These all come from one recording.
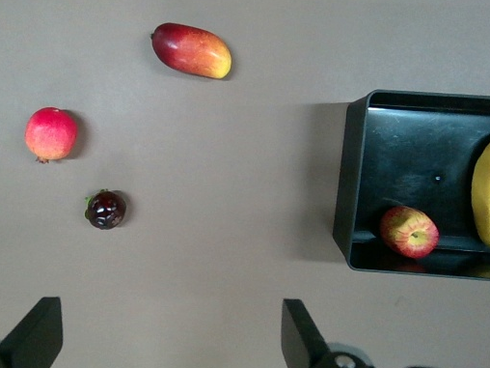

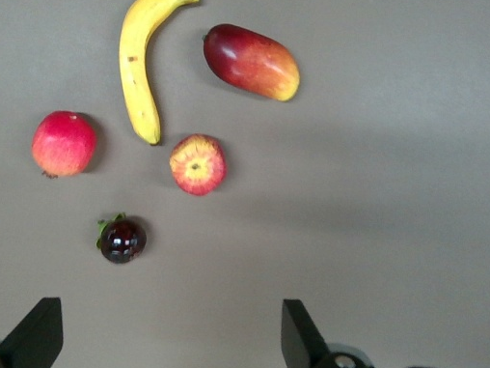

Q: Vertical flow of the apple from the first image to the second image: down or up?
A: Up.
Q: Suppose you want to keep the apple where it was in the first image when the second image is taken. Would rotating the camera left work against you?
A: No.
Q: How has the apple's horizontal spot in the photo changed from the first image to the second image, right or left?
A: Left.
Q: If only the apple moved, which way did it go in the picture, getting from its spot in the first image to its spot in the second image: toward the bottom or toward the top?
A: Toward the top.
